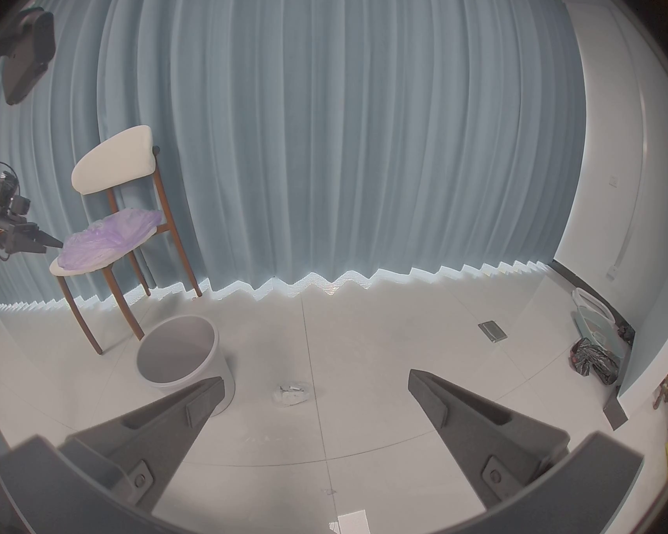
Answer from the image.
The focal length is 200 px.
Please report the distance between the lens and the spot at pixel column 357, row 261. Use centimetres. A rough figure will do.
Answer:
I'd estimate 99 centimetres.
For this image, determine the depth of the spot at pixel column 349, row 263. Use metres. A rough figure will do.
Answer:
Depth: 1.00 metres.
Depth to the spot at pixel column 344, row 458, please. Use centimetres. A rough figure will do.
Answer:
Approximately 39 centimetres.
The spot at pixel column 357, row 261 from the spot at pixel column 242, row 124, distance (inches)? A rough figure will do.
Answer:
30 inches or so.
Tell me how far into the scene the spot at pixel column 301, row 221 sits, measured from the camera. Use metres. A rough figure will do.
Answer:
It's 0.84 metres away.
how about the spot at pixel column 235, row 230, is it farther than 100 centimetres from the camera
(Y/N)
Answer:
N
